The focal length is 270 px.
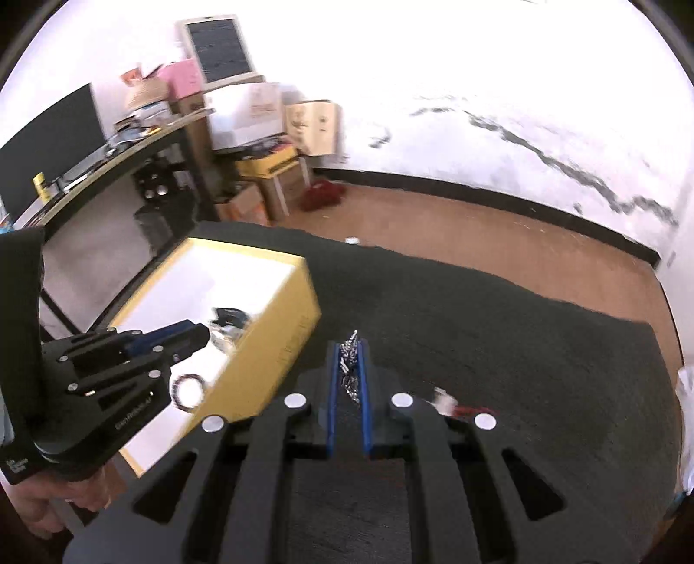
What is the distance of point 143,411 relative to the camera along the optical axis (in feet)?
0.279

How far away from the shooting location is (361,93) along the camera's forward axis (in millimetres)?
1210

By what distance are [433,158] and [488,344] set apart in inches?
51.47

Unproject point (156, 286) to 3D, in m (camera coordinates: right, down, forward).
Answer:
(-0.307, 0.003, 0.346)

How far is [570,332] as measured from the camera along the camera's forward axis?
0.972ft

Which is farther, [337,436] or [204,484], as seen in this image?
[337,436]

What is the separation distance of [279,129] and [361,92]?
53.6 centimetres

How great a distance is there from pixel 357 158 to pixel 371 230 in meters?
0.579

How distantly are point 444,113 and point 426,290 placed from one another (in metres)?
1.203

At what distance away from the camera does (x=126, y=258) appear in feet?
3.473

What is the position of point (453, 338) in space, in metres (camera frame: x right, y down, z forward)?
(0.138, 0.071, 0.330)

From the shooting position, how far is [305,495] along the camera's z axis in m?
0.215

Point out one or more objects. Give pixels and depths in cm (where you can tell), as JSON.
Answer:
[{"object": "red cord necklace", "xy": [464, 412]}, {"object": "silver chain", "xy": [349, 365]}, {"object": "dark bead bracelet", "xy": [189, 391]}, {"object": "cloth", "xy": [521, 339], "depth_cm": 30.9}, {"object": "yellow box", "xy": [278, 339], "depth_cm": 29.6}]

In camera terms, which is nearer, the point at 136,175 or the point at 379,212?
the point at 136,175

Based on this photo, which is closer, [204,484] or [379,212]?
[204,484]

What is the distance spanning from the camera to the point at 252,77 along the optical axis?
50.18 inches

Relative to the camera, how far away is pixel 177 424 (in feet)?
0.891

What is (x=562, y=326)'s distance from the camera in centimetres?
30.7
